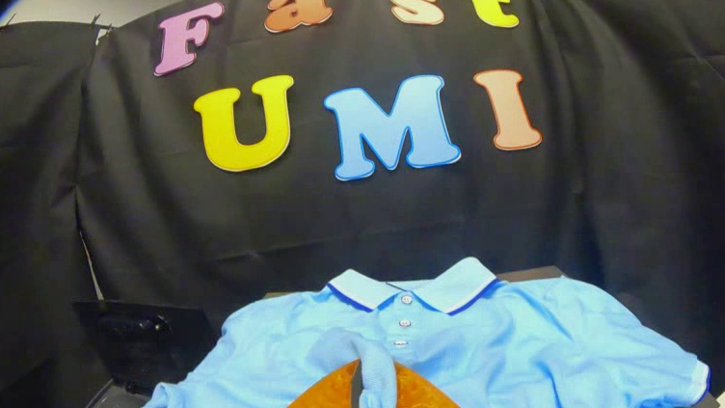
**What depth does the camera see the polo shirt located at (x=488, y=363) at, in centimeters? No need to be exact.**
In camera coordinates, the polo shirt located at (x=488, y=363) has a depth of 17cm.

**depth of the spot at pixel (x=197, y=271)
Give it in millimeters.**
The spot at pixel (x=197, y=271) lies at roughly 860mm from the camera.

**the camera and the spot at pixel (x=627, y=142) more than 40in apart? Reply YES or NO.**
NO

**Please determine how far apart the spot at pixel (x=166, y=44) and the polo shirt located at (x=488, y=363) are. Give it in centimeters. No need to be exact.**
A string stretched from the spot at pixel (x=166, y=44) to the polo shirt located at (x=488, y=363) would measure 134cm.

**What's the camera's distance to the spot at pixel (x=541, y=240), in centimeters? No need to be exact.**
The distance between the lens and the spot at pixel (x=541, y=240) is 85cm.

